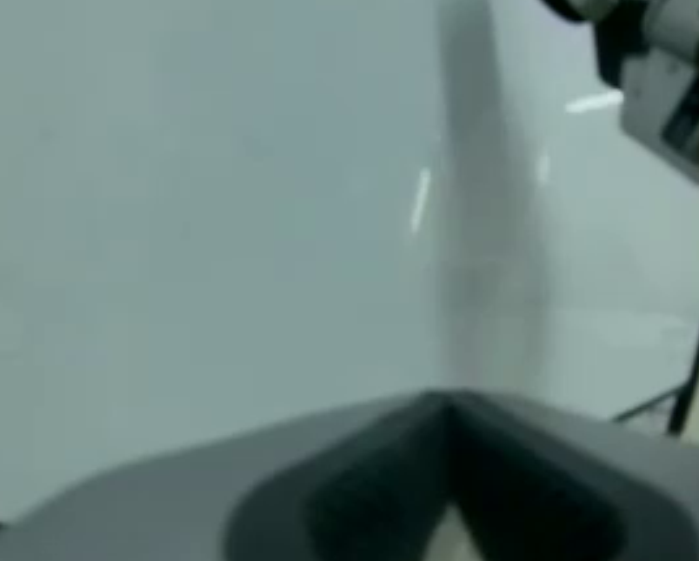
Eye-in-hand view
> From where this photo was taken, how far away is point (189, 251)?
8.7 inches
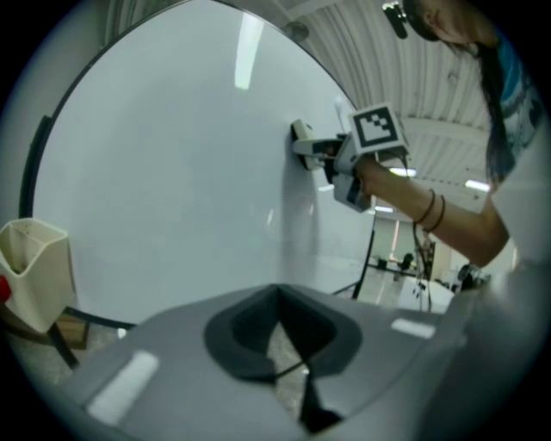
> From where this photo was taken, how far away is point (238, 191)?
8.4 inches
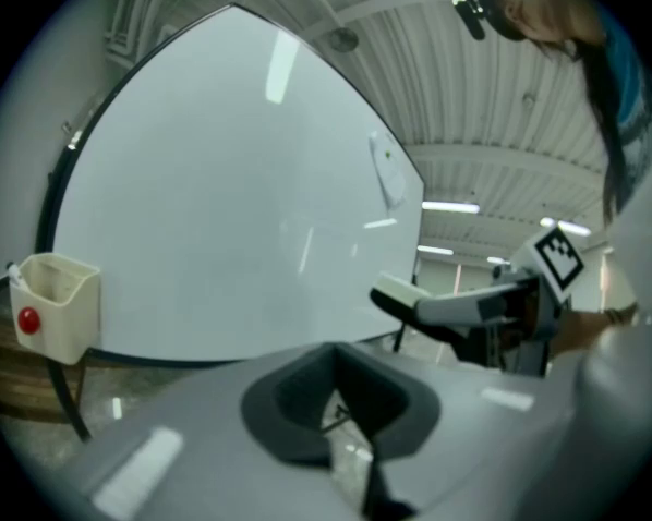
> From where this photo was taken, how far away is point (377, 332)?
25.8 inches
